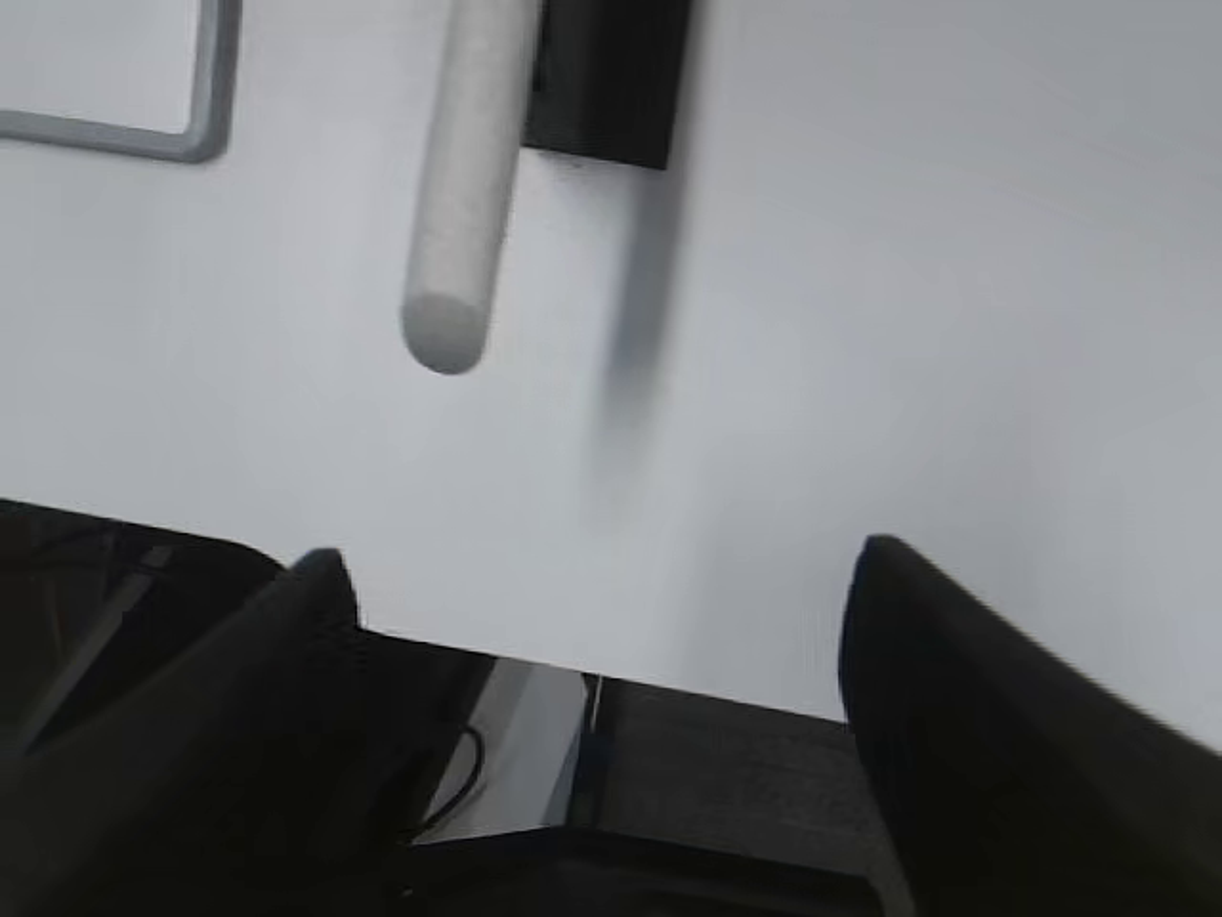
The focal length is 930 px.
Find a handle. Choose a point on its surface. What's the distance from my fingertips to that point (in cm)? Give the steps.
Where the fingertips would meet: pixel (606, 620), depth ≈ 12.1 cm
Handle: pixel (489, 42), depth ≈ 19.6 cm
Ahead = object depth - fingertip depth = 19.6 - 12.1 = 7.5 cm
Right of the fingertips ≈ -2.5 cm
Down from the fingertips ≈ -10.5 cm
Total distance = sqrt(ahead^2 + right^2 + down^2) = sqrt(7.5^2 + (-2.5)^2 + (-10.5)^2) = 13.1 cm
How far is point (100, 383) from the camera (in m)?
0.356
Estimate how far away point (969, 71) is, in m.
0.338
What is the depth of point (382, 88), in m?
0.345
